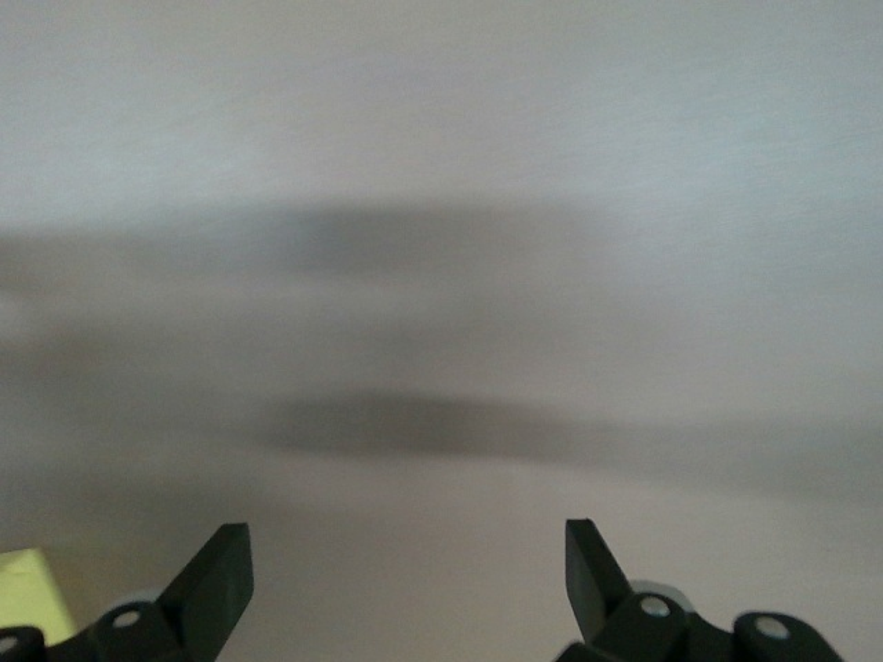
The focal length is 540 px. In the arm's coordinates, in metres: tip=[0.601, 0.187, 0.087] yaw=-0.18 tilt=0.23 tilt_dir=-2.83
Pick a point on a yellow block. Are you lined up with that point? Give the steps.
Yellow block: at (32, 600)
Spot straight below the gripper: (458, 418)
Offset right in the picture ~ -0.263 m
Offset up in the picture ~ -0.133 m
Picture right, in the arm's axes = (cos(yaw), sin(yaw)) = (cos(-0.18), sin(-0.18)) = (0.984, -0.179)
Picture up, in the arm's axes = (-sin(yaw), cos(yaw)) = (0.179, 0.984)
Move = offset right * picture right + offset up * picture up = -0.263 * (0.984, -0.179) + (-0.133) * (0.179, 0.984) = (-0.283, -0.084) m
Goal = tip + move = (0.601, 0.187) + (-0.283, -0.084) = (0.318, 0.103) m
Distance to move = sqrt((-0.283)**2 + (-0.084)**2) = 0.295 m
Lined up (within 0.02 m)? 0.295 >= 0.02, so no
